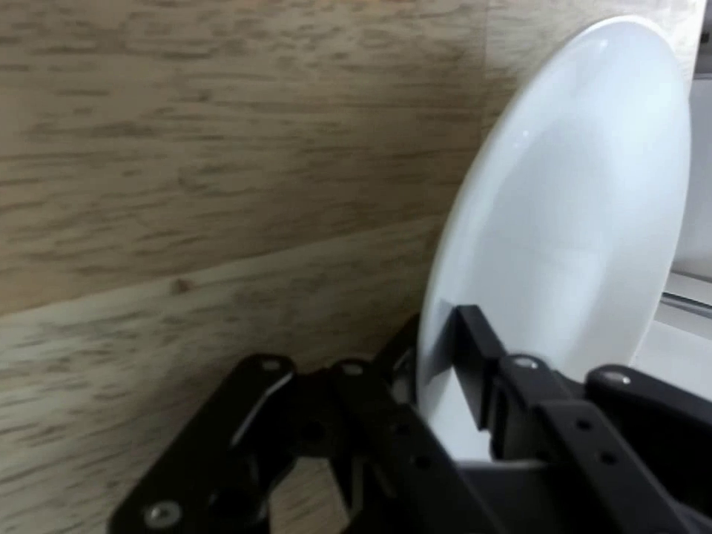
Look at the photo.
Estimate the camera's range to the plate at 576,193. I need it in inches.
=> 7.7 in
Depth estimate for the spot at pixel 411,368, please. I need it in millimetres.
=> 127 mm
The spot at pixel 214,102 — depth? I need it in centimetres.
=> 11.2 cm
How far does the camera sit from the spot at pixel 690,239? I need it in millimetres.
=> 1047 mm
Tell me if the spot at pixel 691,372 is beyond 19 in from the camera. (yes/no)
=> yes
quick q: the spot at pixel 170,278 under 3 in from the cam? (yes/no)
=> no
